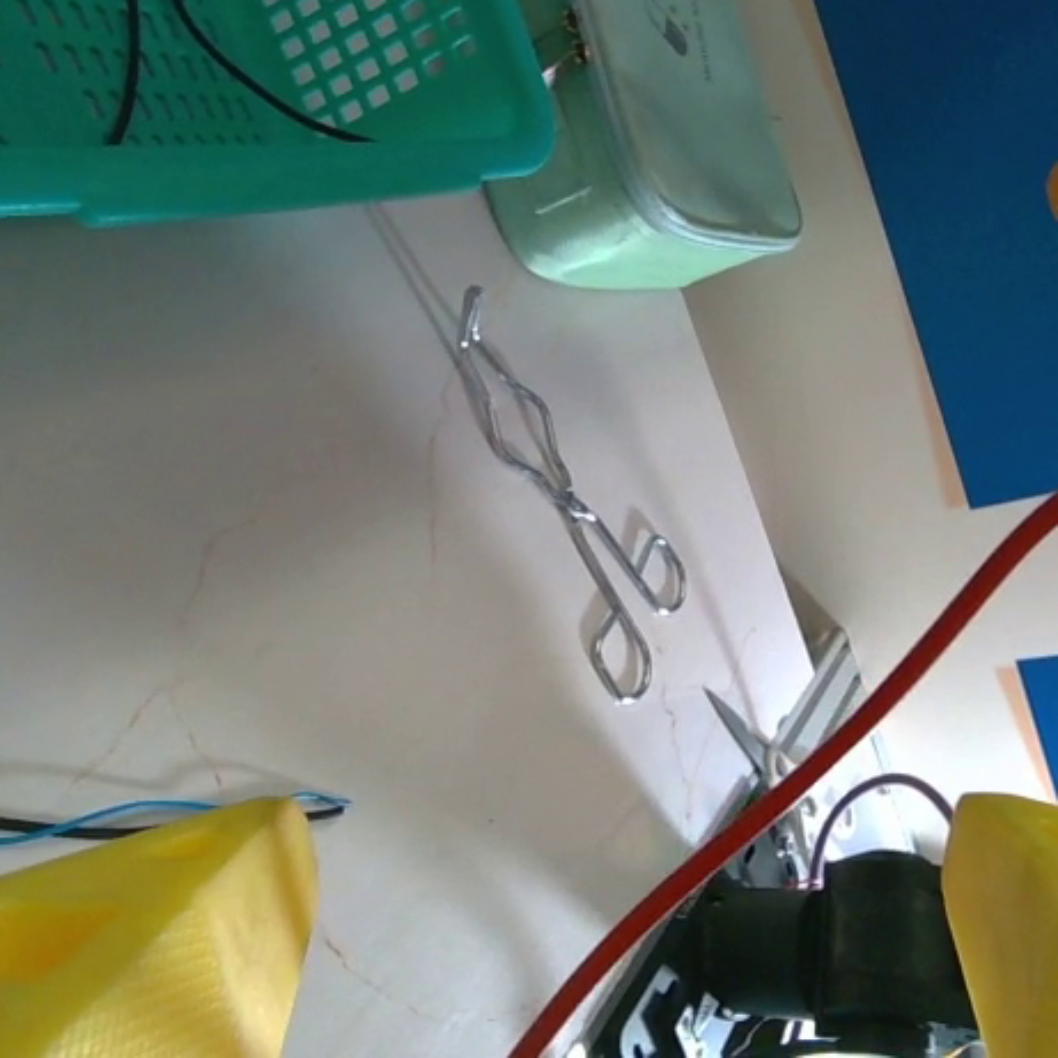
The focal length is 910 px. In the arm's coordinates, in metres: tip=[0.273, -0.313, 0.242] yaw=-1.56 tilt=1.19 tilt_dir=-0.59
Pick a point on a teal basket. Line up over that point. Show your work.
Teal basket: pixel (3, 49)
Where the gripper would land: left of the picture
Error right in the picture ≈ -0.036 m, after correcting for the viewing angle (in raw pixels, the point is right of the landing spot)
Error up in the picture ≈ 0.240 m
Picture right, in the arm's axes = (cos(yaw), sin(yaw)) = (cos(-1.56), sin(-1.56)) = (0.011, -1.000)
Picture up, in the arm's axes = (-sin(yaw), cos(yaw)) = (1.000, 0.011)
Move = error right × picture right + error up × picture up = -0.036 × (0.011, -1.000) + 0.240 × (1.000, 0.011) = (0.240, 0.039) m
Goal = tip + move = (0.273, -0.313) + (0.240, 0.039) = (0.513, -0.274) m
Length of the move = √(0.240² + 0.039²) = 0.243 m
Lined up already (within 0.02 m)? 0.243 ≥ 0.02, so no
